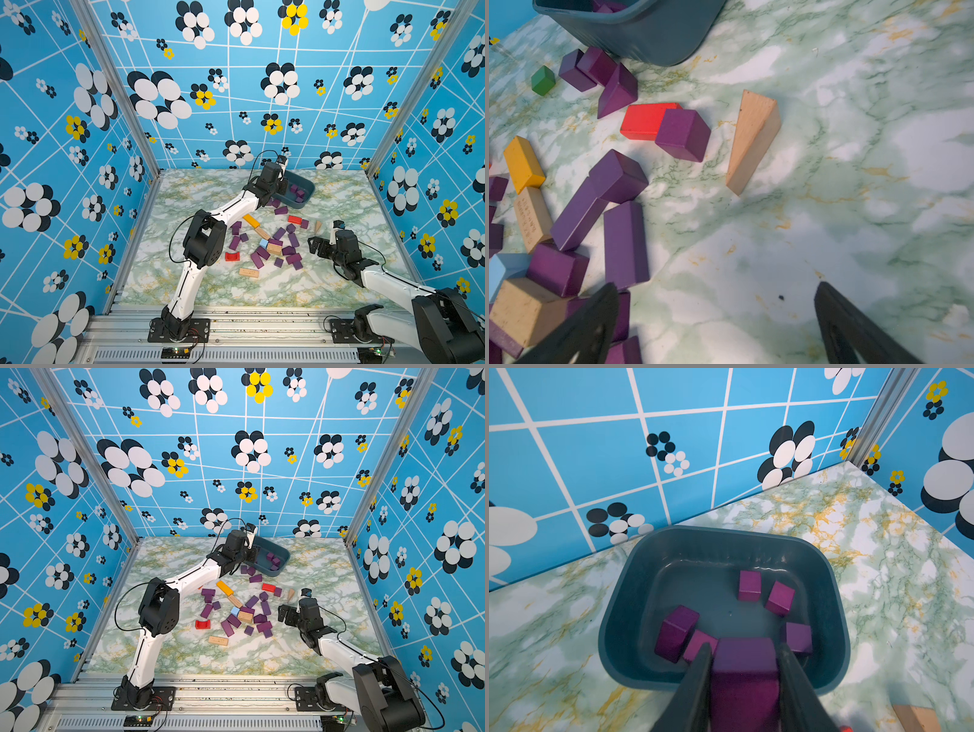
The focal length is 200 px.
> Say whether the tan block at pixel (532,217) is left of the gripper. Format: JSON
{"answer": true}
> What's the depth to the tan block at pixel (532,217) in mm? Format: JSON
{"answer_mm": 207}
